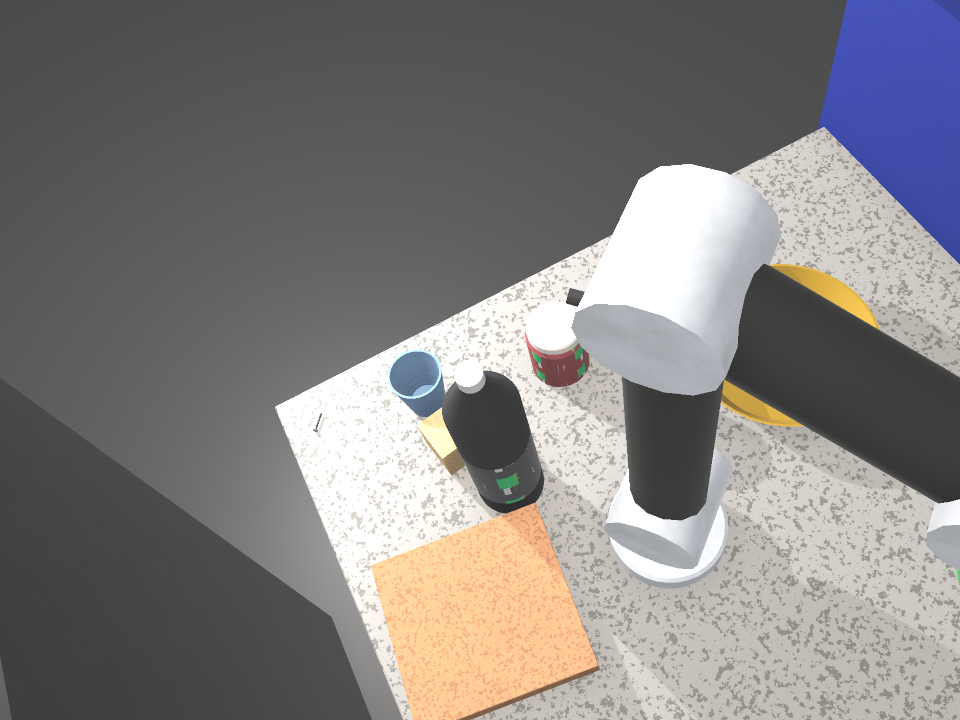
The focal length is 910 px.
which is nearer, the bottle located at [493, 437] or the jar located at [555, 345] the bottle
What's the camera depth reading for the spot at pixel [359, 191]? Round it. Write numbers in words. two hundred sixty-eight centimetres
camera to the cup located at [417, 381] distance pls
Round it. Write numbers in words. one hundred twenty-six centimetres
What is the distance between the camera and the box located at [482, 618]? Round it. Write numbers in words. one hundred eight centimetres
